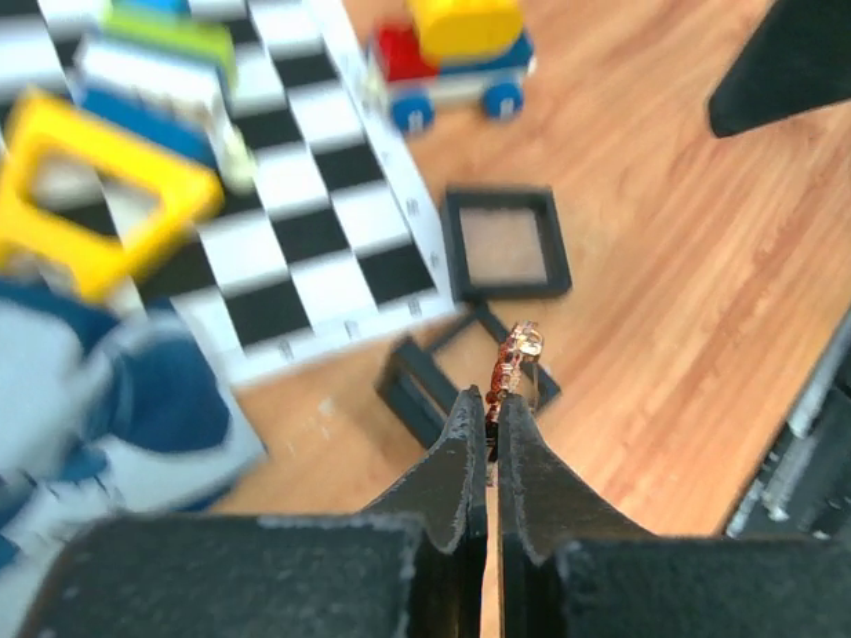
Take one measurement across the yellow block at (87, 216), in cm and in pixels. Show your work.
True size ≈ 7.4 cm
Edge pixels: (63, 269), (128, 132)
Size in the image = √((128 - 63)² + (269 - 132)²) = 152 px
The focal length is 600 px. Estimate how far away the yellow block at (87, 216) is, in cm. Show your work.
Distance from the camera = focal length · true size / size in the image = 600 · 7.4 / 152 = 29.2 cm
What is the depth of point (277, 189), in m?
0.340
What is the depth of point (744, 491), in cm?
36.3
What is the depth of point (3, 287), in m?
0.233
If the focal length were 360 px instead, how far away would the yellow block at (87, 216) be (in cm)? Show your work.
Distance from the camera = focal length · true size / size in the image = 360 · 7.4 / 152 = 17.5 cm
